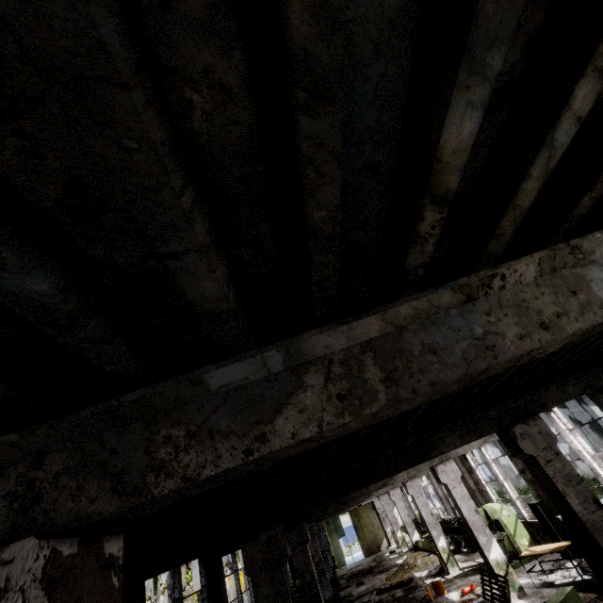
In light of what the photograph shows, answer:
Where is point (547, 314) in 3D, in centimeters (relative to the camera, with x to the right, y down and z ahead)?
(125, 6, 153)

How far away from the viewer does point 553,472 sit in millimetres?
6016

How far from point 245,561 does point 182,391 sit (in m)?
6.22

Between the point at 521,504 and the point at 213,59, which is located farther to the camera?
the point at 521,504

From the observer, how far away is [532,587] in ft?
31.4

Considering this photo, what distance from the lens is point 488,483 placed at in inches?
592

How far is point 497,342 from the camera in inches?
58.1

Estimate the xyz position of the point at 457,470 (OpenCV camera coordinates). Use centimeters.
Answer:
(583, 632, 1127)

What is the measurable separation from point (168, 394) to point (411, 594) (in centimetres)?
1871

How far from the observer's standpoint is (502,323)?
150cm

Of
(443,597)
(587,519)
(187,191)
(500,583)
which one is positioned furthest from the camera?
(443,597)

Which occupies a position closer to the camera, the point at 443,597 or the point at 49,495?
the point at 49,495

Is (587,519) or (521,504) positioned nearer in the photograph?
(587,519)

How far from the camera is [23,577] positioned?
1024mm

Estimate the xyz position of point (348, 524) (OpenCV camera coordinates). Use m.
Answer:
(7.98, 38.13, 51.59)

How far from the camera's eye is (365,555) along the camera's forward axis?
28719 mm

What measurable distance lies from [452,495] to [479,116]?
43.8ft

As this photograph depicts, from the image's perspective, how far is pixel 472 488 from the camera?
15.8 m

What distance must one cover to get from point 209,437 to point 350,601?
2226cm

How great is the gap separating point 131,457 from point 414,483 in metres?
18.7

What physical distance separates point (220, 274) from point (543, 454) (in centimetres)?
798

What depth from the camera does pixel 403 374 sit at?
4.66ft

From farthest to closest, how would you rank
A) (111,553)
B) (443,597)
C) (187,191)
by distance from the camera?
(443,597) > (111,553) > (187,191)
